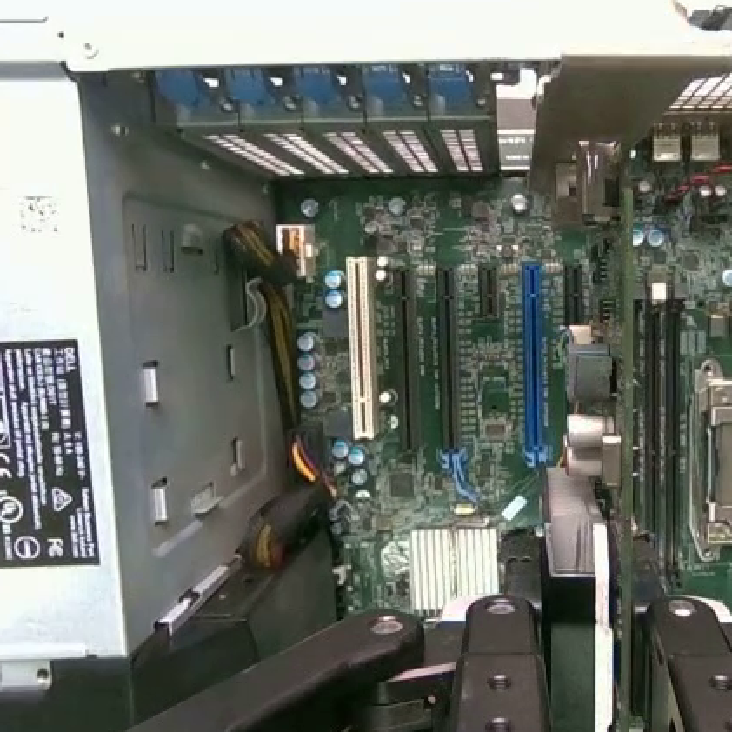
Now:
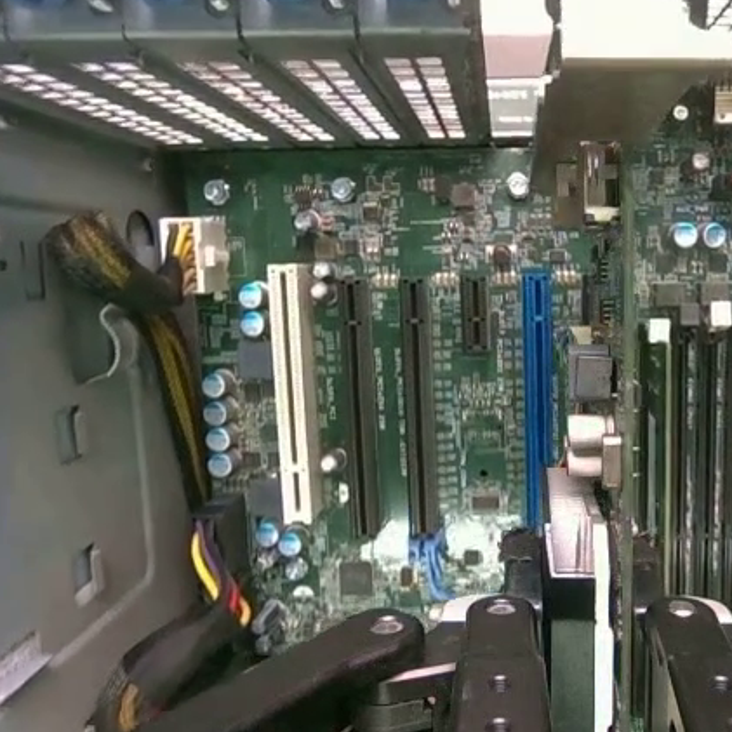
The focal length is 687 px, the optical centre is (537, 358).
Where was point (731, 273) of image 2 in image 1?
[669, 265]
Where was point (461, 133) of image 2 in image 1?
[480, 167]
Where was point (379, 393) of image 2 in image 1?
[421, 350]
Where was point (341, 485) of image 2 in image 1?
[392, 417]
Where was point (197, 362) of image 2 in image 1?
[293, 326]
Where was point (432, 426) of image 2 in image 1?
[457, 373]
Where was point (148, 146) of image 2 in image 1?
[268, 177]
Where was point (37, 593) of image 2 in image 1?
[214, 458]
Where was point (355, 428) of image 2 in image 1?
[404, 373]
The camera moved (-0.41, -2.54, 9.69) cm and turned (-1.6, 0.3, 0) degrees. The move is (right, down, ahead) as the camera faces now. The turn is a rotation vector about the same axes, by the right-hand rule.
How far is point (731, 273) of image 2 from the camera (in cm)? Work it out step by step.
Same point in image 1: (669, 265)
Lens distortion: small
With the camera's turn undone = (669, 265) rotated by (1.6, -0.3, 0) degrees = (666, 245)
Shift in x = 666 - 731 = -65 px
Pixels from centre = 666 - 537 = 129 px
Depth = (focal length * move right - pixels from centre * move ahead) / shift = (687 * (-0.41) - 129 * 9.69) / (-65) = (-281.67 - 1250.01) / (-65) = -1531.68 / (-65) = 23.6 cm
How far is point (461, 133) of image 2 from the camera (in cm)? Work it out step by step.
Same point in image 1: (480, 167)
Lens distortion: small
With the camera's turn undone = (480, 167) rotated by (1.6, -0.3, 0) degrees = (476, 146)
Shift in x = 476 - 461 = 15 px
Pixels from centre = 476 - 537 = -61 px
Depth = (focal length * move right - pixels from centre * move ahead) / shift = (687 * (-0.41) - (-61) * 9.69) / 15 = (-281.67 - (-591.09)) / 15 = 309.42 / 15 = 20.6 cm
